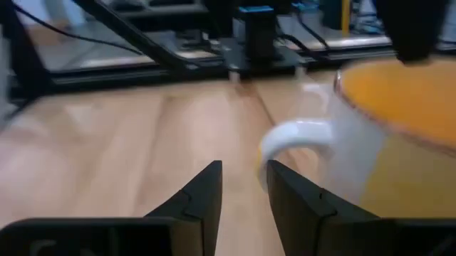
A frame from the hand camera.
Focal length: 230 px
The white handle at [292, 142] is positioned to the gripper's right.
